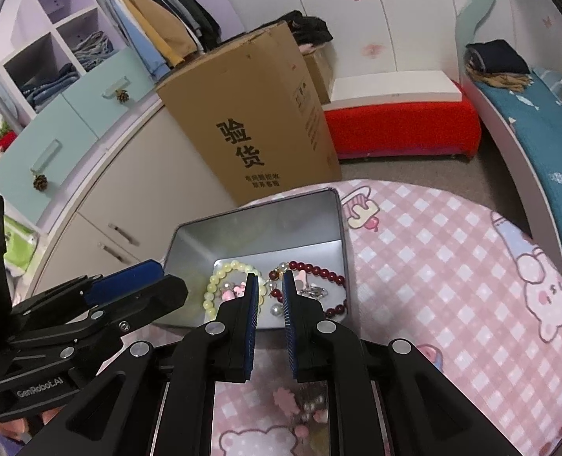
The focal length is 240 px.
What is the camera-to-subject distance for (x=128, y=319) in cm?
8.8

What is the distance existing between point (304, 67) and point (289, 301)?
94.3 centimetres

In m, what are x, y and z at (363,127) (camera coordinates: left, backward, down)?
(-0.389, -1.020, -0.465)

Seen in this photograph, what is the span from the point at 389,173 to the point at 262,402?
47.67 inches

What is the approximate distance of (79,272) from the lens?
1.682ft

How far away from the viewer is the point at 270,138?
789 mm

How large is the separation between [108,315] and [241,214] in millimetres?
125

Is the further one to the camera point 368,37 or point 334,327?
point 368,37

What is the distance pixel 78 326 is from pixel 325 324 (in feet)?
0.331

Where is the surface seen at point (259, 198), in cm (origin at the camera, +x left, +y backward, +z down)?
(9.8, -108.8, -13.5)

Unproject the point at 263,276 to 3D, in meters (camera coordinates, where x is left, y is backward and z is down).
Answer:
(0.016, -0.223, 0.045)

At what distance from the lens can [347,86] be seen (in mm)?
1058

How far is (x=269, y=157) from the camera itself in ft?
2.847

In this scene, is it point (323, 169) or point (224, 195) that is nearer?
point (323, 169)

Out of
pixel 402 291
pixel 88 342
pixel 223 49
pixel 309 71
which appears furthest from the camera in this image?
pixel 309 71

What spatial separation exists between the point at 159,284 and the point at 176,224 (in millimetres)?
833

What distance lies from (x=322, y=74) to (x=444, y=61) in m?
0.732

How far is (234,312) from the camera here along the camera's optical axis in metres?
0.090

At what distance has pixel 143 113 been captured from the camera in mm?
783

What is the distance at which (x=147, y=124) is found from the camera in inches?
27.98

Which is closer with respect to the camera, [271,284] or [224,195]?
[271,284]

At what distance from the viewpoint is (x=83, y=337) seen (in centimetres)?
6.7

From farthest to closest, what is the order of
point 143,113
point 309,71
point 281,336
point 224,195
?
point 224,195 > point 309,71 > point 143,113 > point 281,336
